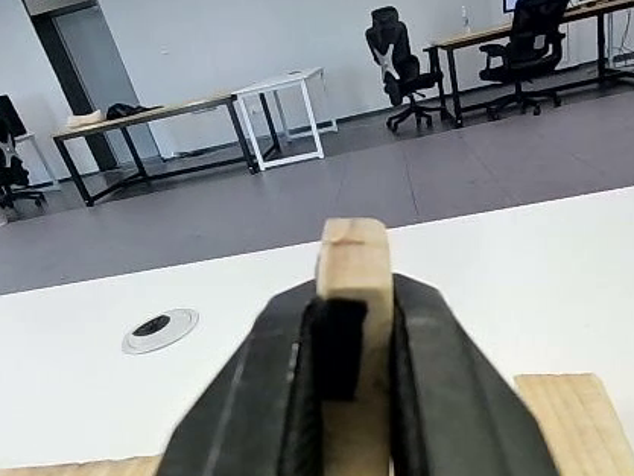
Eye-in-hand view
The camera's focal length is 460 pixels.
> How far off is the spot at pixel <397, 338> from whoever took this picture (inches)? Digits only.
2.8
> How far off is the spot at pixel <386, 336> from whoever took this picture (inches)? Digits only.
2.8
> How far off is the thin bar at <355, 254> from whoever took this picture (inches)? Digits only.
3.1
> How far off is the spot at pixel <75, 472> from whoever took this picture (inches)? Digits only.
8.5
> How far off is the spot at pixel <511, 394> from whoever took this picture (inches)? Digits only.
2.3
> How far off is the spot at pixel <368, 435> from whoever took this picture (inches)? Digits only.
3.1
